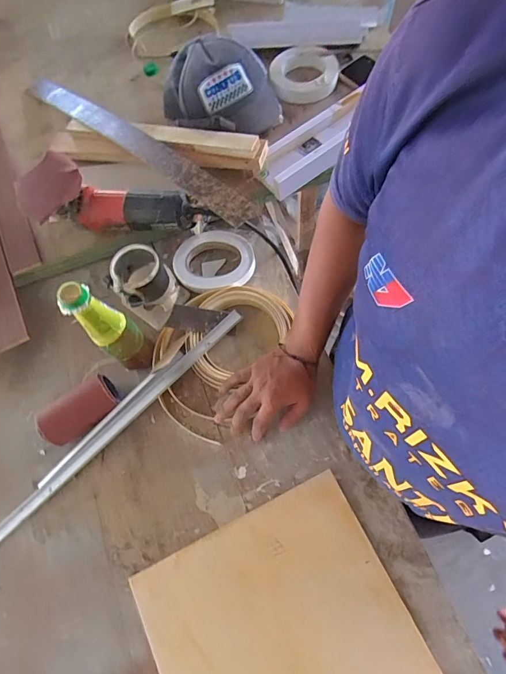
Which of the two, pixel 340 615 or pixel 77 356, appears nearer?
pixel 340 615

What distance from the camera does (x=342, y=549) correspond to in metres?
0.51

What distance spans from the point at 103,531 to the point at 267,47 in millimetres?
915

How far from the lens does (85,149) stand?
2.482ft

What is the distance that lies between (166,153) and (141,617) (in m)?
0.68

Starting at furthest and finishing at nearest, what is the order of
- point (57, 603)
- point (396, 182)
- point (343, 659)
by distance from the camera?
point (57, 603) > point (343, 659) > point (396, 182)

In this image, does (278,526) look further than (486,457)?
Yes

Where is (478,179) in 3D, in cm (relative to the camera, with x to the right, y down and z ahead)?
(11.8, -8.2, 20.7)

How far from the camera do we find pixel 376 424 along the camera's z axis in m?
0.37

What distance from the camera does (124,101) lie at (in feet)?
2.75

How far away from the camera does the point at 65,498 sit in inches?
22.57

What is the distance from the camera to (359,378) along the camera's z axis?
0.36 metres

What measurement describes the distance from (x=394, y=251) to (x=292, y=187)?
455 mm

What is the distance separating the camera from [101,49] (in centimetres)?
89.1

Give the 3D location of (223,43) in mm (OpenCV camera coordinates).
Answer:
(-50, -498, 689)

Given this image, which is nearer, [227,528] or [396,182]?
[396,182]

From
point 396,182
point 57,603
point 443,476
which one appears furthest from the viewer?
point 57,603

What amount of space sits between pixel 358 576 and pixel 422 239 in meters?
0.44

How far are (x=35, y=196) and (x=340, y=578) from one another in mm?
695

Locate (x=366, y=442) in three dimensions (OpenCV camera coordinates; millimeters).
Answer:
(117, 110, 409)

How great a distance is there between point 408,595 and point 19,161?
3.198 ft

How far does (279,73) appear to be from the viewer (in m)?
0.78

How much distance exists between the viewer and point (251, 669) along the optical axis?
47.1 cm
